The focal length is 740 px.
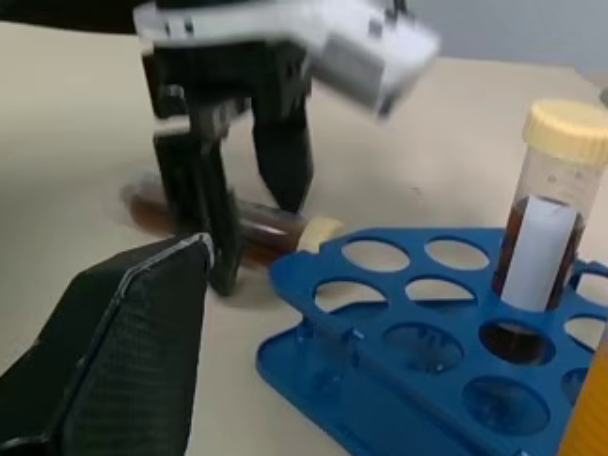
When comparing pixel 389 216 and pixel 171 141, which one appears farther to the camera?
pixel 389 216

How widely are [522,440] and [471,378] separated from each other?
28 millimetres

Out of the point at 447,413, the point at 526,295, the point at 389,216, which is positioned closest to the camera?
the point at 447,413

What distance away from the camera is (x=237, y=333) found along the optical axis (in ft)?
0.988

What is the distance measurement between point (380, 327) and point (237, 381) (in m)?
0.063

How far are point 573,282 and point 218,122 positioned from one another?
0.160m

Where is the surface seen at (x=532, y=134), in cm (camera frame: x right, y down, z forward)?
(7.4, -3.1, 23.7)

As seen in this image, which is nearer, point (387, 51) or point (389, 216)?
point (387, 51)

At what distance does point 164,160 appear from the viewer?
31.9 centimetres

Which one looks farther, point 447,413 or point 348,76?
point 348,76

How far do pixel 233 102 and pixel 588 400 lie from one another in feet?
0.628

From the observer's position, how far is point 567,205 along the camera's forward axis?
25.0 centimetres

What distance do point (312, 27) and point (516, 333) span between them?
0.139 m

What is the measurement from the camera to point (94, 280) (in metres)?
0.081

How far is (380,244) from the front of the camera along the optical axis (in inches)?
12.39

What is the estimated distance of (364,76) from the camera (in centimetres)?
29.3

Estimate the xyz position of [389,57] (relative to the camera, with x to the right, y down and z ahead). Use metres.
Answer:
(0.033, -0.066, 0.288)

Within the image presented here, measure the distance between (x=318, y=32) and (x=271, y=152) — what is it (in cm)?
8.4

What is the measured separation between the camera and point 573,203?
25.0 centimetres

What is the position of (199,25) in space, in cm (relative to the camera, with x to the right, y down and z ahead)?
(-3.9, -7.8, 29.3)

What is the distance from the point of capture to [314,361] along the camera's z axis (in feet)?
0.941

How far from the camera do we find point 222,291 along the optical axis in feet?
1.054

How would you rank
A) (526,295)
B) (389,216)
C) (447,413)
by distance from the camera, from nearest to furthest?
(447,413) → (526,295) → (389,216)
